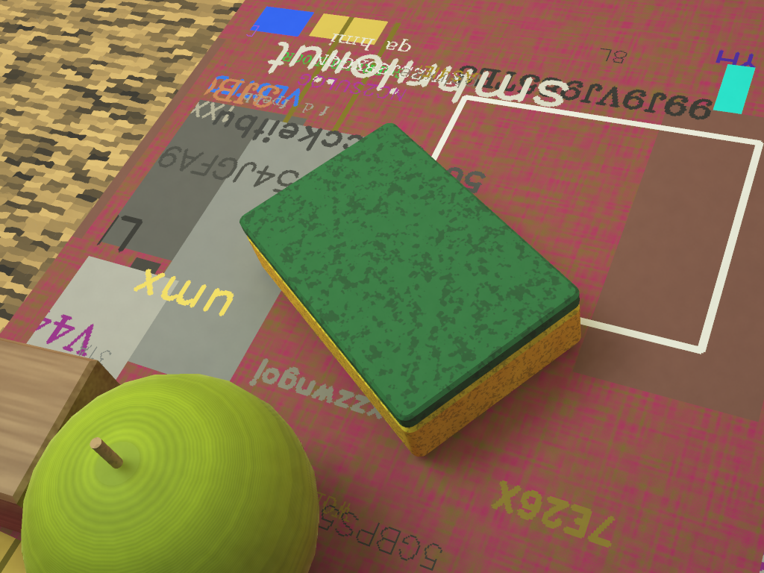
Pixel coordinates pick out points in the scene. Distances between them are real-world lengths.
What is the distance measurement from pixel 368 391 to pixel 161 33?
184.7cm

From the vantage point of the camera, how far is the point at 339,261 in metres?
0.26

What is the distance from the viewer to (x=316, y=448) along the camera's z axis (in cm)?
25.3

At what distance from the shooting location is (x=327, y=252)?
0.26 metres

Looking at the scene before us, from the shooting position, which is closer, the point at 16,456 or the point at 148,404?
the point at 148,404

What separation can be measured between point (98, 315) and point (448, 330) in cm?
12.9

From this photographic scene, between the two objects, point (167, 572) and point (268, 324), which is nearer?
point (167, 572)

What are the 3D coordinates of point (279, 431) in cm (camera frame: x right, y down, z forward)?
(-2.4, 3.4, 20.7)

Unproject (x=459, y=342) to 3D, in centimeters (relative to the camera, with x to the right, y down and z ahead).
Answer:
(2.0, 1.5, 23.4)

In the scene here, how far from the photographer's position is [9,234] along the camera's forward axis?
1.66 meters

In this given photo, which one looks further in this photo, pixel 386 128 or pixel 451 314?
pixel 386 128

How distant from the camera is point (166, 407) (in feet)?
0.65

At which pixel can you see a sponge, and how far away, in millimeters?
(413,285), 248 millimeters

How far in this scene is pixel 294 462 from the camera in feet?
0.67

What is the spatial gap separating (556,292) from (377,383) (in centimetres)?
5.4

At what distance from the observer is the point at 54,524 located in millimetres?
188

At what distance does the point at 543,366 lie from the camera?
251 mm
